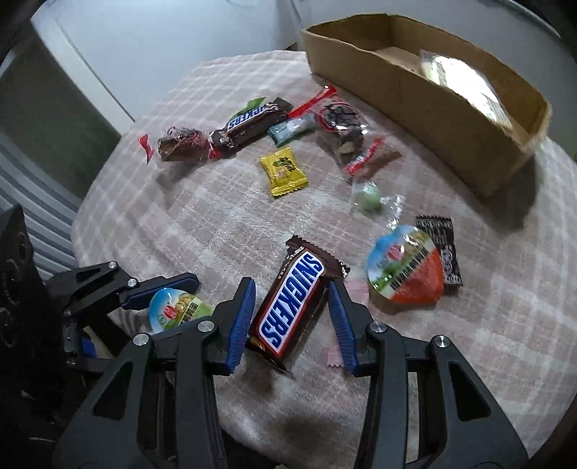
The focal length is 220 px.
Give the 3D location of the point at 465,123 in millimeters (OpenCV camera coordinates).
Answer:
(112, -66, 96)

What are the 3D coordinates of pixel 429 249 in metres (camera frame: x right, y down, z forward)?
(0.075, 0.011, 0.103)

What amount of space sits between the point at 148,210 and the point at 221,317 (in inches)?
6.75

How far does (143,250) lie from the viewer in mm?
175

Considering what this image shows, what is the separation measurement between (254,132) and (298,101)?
0.214 feet

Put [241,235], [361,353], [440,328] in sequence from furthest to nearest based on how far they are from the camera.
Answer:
[241,235]
[440,328]
[361,353]

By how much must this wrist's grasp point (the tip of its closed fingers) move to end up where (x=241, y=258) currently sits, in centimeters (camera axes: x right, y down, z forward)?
(-3.4, -1.6, 2.0)

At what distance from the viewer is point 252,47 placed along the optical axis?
19.04 inches

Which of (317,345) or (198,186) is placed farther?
(198,186)

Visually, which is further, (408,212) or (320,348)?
(408,212)

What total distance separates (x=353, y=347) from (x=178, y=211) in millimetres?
177

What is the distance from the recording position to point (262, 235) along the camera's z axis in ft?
0.501

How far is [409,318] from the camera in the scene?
107 millimetres

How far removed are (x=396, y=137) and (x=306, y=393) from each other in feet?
0.655

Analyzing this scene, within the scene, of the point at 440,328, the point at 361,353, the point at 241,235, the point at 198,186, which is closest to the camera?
the point at 361,353

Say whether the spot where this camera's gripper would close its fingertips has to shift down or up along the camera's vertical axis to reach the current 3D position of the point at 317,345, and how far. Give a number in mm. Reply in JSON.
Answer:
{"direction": "down", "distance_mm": 31}

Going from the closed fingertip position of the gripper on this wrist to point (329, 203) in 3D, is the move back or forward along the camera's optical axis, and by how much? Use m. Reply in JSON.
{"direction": "forward", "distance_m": 0.023}

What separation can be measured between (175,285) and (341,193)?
0.433 ft

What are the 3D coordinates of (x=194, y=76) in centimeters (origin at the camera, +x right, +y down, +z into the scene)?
(-19.2, -30.4, 34.0)

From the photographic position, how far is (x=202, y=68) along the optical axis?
34.8 cm

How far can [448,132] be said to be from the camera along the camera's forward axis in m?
0.117

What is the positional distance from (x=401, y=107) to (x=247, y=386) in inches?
9.13

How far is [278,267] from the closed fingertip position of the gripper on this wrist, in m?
0.018

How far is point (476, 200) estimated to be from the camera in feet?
0.406

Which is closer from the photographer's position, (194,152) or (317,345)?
(317,345)

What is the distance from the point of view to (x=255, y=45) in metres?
0.488

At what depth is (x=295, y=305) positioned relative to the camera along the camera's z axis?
0.108 m
